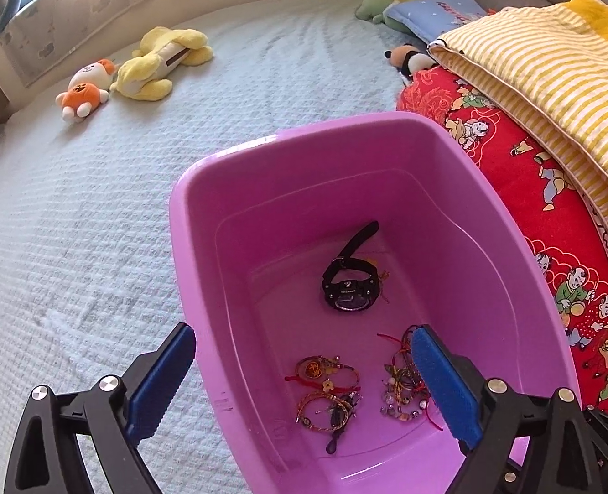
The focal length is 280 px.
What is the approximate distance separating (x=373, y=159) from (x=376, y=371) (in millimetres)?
243

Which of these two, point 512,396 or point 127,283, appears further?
point 127,283

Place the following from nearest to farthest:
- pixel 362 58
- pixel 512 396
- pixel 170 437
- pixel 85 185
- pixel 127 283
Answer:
pixel 512 396 → pixel 170 437 → pixel 127 283 → pixel 85 185 → pixel 362 58

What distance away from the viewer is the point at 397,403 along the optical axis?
29.0cm

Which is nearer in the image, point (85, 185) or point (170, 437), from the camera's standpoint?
point (170, 437)

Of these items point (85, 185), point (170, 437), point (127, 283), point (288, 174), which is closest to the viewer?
point (288, 174)

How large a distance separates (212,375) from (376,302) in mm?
252

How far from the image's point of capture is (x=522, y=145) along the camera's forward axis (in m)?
0.217

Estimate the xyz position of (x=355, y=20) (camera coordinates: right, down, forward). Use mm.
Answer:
(166, -733, 676)

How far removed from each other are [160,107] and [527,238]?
0.656 m

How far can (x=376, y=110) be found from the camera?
1.595 feet

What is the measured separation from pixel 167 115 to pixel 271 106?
0.214 m

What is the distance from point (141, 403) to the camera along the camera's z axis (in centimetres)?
6.8

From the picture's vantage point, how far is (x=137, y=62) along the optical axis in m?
0.419

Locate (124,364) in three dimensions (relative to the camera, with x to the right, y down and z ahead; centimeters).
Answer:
(-23.9, 15.6, 29.3)

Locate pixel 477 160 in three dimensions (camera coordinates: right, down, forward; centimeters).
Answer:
(19.5, -9.8, 26.0)

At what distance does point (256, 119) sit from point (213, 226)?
0.319 metres

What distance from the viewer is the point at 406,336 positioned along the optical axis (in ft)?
1.065

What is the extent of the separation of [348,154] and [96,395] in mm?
250

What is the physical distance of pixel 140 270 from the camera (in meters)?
0.348

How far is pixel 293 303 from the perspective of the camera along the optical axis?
0.339 meters

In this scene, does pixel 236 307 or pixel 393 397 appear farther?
pixel 393 397

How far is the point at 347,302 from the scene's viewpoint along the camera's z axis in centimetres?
31.6
